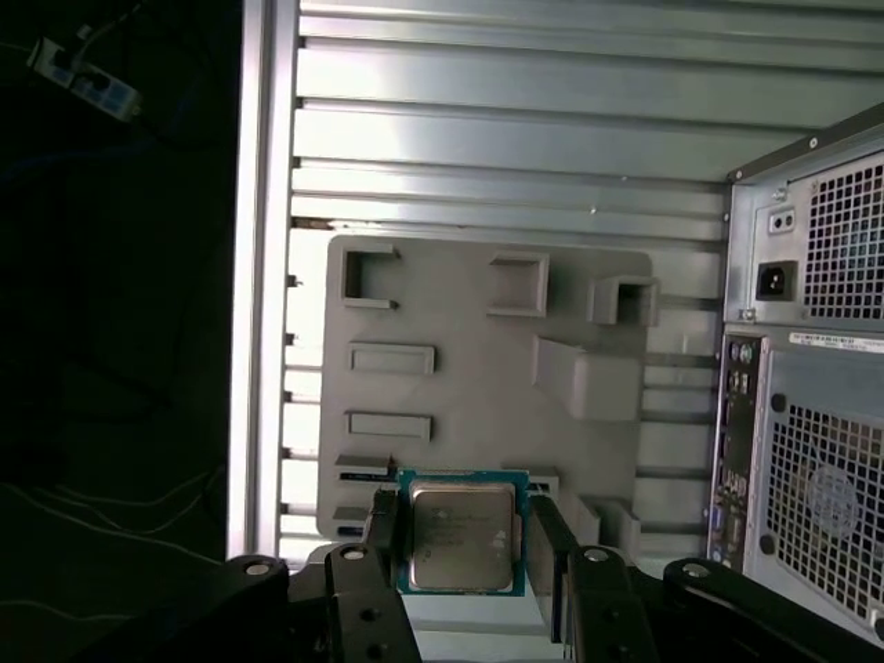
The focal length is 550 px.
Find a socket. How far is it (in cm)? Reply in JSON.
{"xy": [102, 90], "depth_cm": 116.1}
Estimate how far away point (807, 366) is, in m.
0.28
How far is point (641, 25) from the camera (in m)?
0.36
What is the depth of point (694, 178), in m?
0.37
